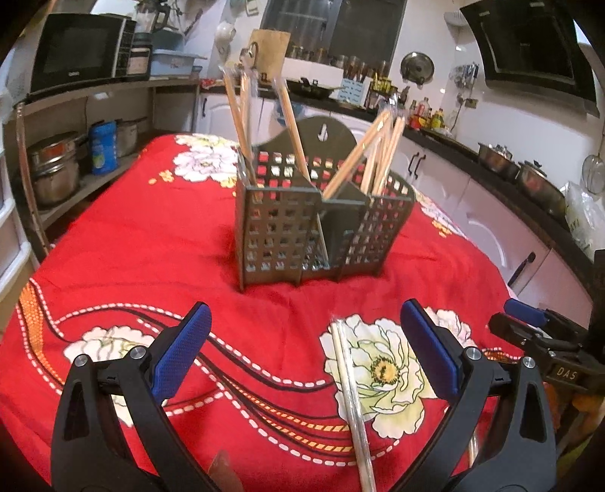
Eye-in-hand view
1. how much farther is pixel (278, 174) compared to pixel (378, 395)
Along the depth axis, pixel (278, 174) lies beyond pixel (378, 395) by 0.084 m.
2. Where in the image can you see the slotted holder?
(321, 223)
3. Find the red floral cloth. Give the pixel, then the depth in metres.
(159, 242), 0.237 m
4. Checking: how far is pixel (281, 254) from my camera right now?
The distance between the lens and pixel (281, 254) is 0.217 m.
